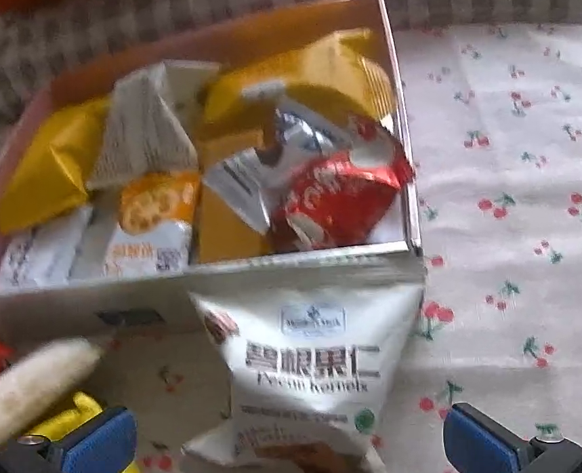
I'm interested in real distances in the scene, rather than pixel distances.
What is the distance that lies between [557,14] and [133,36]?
319mm

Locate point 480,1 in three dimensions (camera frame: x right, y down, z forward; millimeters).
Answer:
(130, -168, 310)

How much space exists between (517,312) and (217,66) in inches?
8.24

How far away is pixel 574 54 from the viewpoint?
0.906 ft

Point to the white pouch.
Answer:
(314, 384)

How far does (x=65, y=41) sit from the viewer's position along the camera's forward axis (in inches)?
14.82

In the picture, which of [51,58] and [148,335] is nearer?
[148,335]

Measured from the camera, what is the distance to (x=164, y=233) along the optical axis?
0.240 meters

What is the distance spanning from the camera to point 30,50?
0.382m

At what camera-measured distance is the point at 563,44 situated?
0.933 feet

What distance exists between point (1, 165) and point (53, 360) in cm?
17.4

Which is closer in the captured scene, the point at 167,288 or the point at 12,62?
the point at 167,288

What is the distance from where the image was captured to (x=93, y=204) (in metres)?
0.286

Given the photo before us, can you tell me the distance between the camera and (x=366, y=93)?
237 mm

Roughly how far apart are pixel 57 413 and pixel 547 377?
7.73 inches

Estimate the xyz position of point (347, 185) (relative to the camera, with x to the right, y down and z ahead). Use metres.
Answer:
(0.022, -0.020, 0.200)

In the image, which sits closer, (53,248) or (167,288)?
(167,288)

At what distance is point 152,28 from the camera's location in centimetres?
36.0
